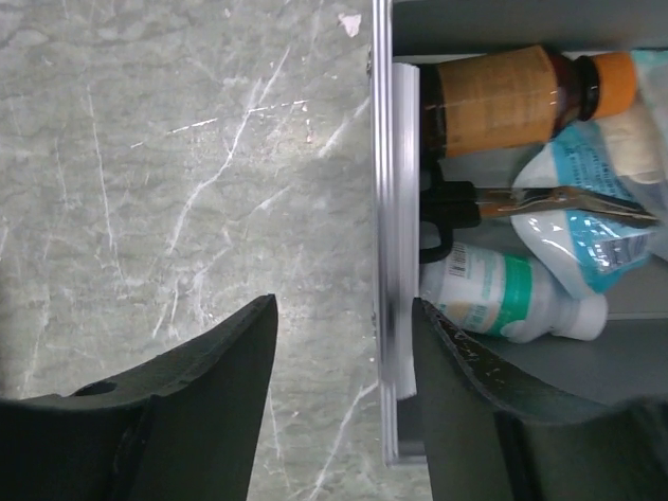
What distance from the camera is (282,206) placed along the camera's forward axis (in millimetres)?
261

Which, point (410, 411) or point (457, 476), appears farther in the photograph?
point (410, 411)

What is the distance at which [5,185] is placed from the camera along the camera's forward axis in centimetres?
26.7

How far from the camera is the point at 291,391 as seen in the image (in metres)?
0.29

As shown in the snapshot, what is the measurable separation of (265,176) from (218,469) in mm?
185

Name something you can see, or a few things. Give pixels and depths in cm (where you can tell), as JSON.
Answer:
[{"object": "medicine kit", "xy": [395, 210], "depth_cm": 14.5}, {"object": "green band", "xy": [517, 289]}, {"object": "counter", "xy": [126, 157], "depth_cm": 25.9}, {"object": "orange cap", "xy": [615, 84], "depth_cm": 19.6}, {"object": "blue-and-white pouch", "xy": [575, 225], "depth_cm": 22.7}]

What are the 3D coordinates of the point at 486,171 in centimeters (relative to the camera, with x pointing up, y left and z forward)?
(4.4, -8.4, 24.8)

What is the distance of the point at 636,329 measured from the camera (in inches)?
9.74

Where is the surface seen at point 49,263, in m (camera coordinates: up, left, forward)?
(-0.007, 0.167, 0.278)

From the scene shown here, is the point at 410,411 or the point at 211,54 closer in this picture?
the point at 410,411

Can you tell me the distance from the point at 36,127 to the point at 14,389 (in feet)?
0.55

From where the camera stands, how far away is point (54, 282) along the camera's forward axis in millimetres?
280

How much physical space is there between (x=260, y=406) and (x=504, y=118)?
0.15 metres

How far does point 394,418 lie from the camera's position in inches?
6.26

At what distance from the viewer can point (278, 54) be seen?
24.1 centimetres

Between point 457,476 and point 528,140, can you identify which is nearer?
point 457,476

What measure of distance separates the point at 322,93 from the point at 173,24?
0.274 ft

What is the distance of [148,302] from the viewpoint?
280 mm
